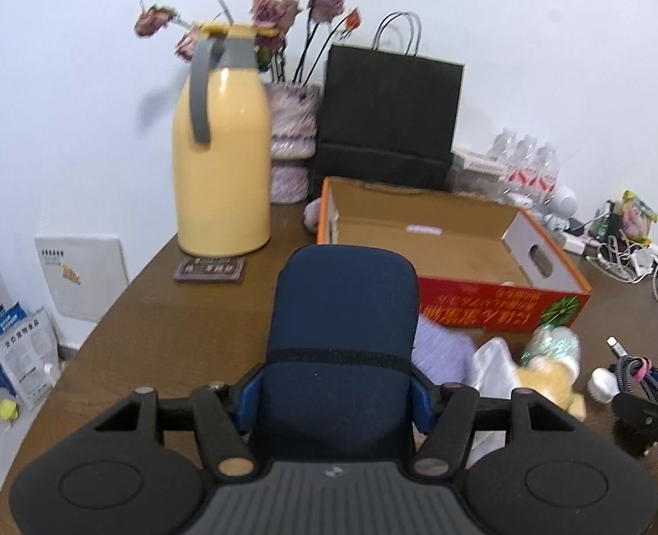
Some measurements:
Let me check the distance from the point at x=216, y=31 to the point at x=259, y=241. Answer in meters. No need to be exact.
about 0.29 meters
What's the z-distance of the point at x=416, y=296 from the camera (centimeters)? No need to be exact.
about 15 centimeters
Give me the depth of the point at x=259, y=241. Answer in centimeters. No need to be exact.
about 46 centimeters
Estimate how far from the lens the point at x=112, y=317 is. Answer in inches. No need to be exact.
about 12 inches
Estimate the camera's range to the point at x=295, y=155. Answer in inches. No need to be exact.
about 23 inches
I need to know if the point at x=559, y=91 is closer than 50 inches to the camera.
yes
